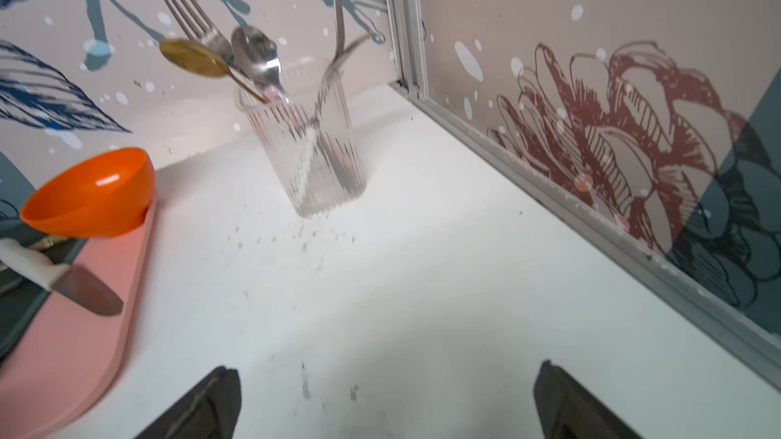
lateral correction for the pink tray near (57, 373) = Left: 24cm.
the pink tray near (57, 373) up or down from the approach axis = Down.
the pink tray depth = 23cm.
